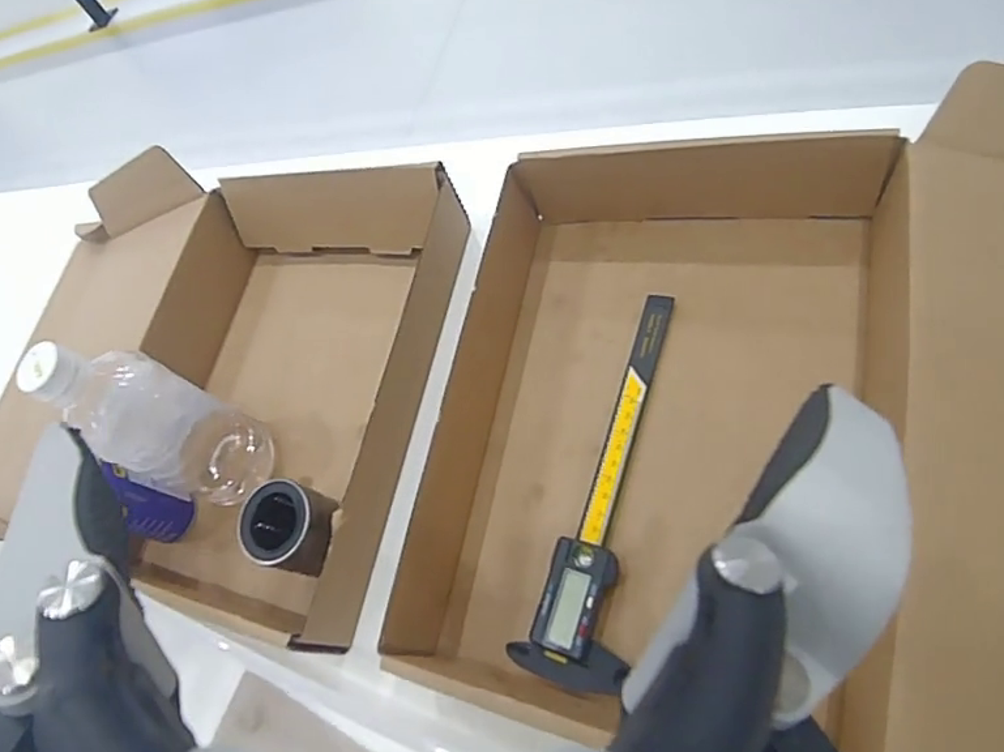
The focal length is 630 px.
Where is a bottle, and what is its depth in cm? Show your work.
Position in the image: (136, 414)
Endpoints: (118, 465), (173, 372)
Apparent span = √((173 - 118)² + (465 - 372)²) = 108 px
Actual span ≈ 6.4 cm
Depth = focal length · actual span / apparent span = 630 · 6.4 / 108 = 37.3 cm
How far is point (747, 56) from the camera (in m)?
1.425
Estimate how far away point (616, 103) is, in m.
1.527
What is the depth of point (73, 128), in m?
2.742
